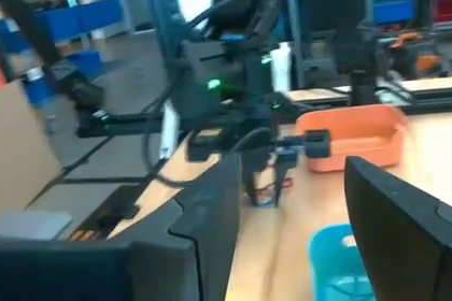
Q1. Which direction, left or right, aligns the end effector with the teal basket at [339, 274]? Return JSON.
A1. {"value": "right"}

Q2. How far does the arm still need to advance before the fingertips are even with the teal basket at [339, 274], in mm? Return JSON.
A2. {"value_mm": 162}

